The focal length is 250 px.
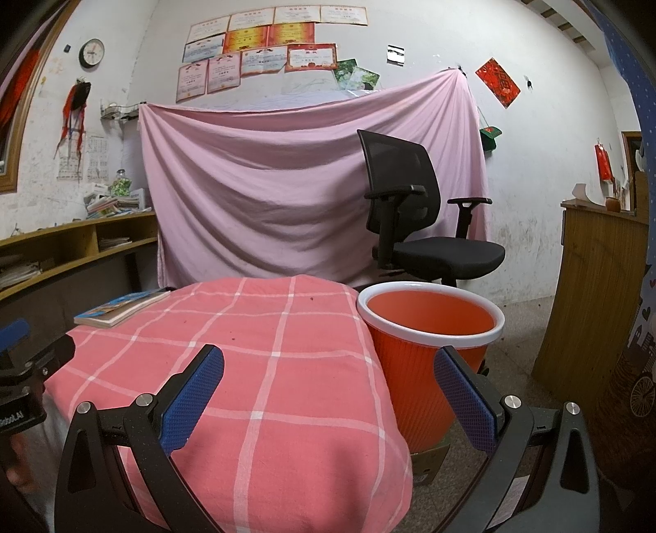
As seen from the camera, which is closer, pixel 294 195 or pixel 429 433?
pixel 429 433

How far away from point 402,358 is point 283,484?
0.868ft

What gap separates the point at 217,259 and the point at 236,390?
3.568ft

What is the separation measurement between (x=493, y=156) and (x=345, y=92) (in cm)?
96.6

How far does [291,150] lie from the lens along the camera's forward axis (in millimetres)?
1101

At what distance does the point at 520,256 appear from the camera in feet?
4.42

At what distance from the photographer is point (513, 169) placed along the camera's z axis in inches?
46.93

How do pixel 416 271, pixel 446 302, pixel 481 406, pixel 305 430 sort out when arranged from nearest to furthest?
pixel 481 406
pixel 305 430
pixel 446 302
pixel 416 271

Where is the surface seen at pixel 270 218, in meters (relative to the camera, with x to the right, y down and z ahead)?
(-0.261, -0.261, 1.157)

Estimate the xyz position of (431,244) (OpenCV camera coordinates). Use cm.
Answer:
(40.7, -11.4, 90.5)

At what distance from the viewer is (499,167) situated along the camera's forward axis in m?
1.19

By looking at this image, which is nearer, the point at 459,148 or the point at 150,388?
the point at 150,388

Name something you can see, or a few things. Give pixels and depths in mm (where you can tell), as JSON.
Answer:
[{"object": "wooden cabinet", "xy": [598, 287]}, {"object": "black office chair", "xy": [418, 222], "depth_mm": 1140}, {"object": "hanging pink sheet", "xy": [287, 185], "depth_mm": 1137}]

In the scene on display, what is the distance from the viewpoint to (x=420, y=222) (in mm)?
1143

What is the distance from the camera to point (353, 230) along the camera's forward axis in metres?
1.21

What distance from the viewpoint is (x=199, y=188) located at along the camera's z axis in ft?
3.57

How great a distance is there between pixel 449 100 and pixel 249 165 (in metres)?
1.17

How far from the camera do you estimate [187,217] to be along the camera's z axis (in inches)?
43.82
